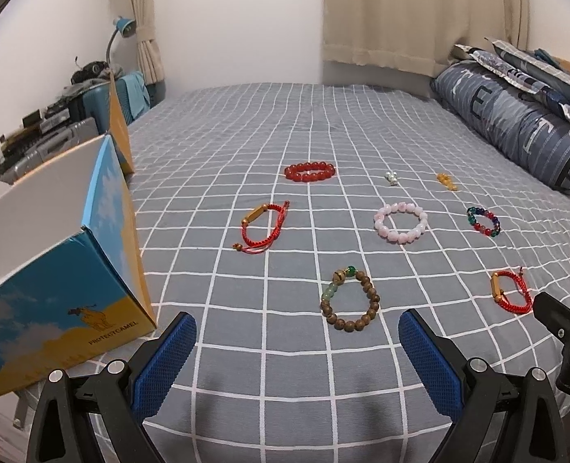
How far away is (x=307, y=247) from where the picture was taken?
26.3cm

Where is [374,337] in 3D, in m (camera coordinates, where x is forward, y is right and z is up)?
(0.178, 0.071, -0.084)

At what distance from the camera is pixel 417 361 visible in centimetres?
8.4

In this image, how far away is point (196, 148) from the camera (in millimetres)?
563

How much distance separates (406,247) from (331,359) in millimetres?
158

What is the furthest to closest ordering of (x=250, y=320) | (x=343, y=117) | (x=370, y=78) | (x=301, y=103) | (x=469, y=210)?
1. (x=370, y=78)
2. (x=301, y=103)
3. (x=343, y=117)
4. (x=469, y=210)
5. (x=250, y=320)

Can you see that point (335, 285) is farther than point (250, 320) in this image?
Yes

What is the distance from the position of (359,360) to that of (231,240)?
17.9cm

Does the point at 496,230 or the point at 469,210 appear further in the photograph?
the point at 469,210

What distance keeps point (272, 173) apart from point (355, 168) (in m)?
0.147

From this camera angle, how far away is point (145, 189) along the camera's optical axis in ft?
1.269

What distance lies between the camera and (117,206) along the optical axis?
0.216 metres

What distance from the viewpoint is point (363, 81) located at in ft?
3.498

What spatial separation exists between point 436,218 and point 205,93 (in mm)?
1165

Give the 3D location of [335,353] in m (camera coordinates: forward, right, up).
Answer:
(0.170, 0.037, -0.091)

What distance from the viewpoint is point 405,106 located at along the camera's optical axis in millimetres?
903

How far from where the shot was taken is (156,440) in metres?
0.113

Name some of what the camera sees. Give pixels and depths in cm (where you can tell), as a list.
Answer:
- bed (298, 112): 83.1 cm
- teal desk lamp (124, 24)
